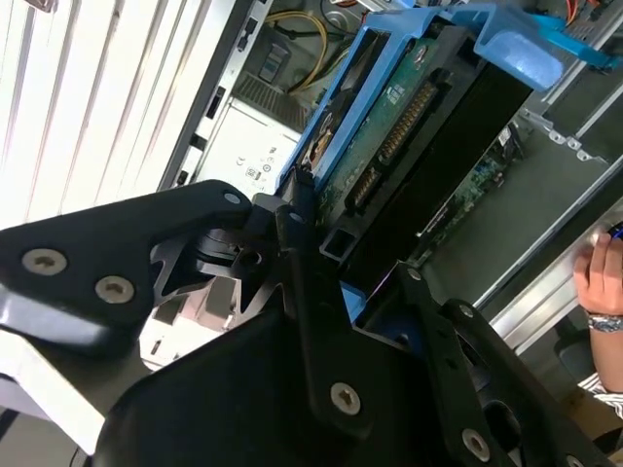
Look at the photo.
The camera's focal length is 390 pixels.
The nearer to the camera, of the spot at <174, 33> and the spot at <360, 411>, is the spot at <360, 411>.
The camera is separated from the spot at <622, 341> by 0.636 meters.
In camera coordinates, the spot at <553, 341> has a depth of 0.789 meters.
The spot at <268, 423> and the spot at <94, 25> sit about 0.498 meters from each other.
